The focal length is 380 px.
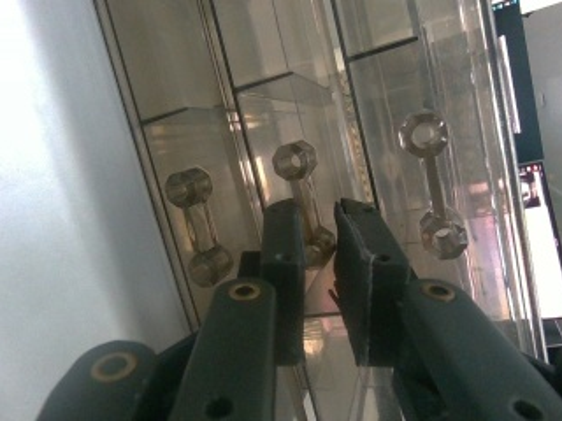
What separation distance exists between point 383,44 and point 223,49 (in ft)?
0.13

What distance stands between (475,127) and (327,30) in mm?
36

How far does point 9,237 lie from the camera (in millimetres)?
82

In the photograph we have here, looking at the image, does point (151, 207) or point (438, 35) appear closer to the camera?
point (438, 35)

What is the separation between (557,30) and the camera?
1992 mm

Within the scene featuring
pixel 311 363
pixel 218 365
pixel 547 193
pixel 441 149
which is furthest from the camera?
pixel 547 193

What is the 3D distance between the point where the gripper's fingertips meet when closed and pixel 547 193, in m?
1.44

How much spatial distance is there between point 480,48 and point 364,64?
0.075ft

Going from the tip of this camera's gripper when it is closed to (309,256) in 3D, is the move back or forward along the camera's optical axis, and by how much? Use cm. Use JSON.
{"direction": "back", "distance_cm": 2.0}

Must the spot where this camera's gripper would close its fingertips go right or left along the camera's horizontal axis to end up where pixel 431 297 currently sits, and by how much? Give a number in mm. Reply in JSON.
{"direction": "right", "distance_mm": 18}

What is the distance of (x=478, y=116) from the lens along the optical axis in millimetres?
73

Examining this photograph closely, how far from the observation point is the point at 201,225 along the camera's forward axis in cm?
9.6

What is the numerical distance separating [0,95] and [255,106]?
5.7 centimetres

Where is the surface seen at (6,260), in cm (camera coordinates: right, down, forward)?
(-5.8, 1.1, 8.1)

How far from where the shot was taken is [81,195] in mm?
101

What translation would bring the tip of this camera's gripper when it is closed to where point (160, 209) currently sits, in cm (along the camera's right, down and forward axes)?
(-4.7, -0.7, 0.6)

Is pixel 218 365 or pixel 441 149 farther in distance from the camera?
pixel 441 149

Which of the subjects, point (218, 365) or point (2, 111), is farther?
point (2, 111)

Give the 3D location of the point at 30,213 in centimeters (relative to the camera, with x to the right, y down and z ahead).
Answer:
(-5.7, 0.1, 8.8)

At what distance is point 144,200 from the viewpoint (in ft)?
0.39

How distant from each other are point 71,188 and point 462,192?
0.307 feet

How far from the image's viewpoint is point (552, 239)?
1.27 metres

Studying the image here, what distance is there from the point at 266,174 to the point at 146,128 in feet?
0.15

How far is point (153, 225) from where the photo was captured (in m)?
0.12

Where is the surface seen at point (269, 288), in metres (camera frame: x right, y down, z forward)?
(-0.002, 0.015, 0.071)

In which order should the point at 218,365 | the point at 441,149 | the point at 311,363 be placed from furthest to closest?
the point at 311,363 → the point at 441,149 → the point at 218,365

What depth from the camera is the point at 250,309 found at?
0.07m
